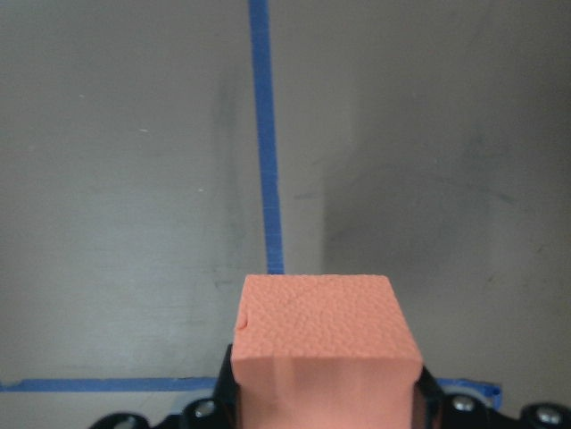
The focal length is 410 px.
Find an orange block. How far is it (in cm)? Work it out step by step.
Location: (326, 355)
Edges: (232, 352), (419, 352)
Apparent size = 419 - 232 = 187 px
True size ~ 5.5 cm
Depth = focal length * true size / apparent size = 410 * 5.5 / 187 = 12.1 cm
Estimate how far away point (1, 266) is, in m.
0.252
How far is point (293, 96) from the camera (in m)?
0.220
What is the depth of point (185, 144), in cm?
22.9
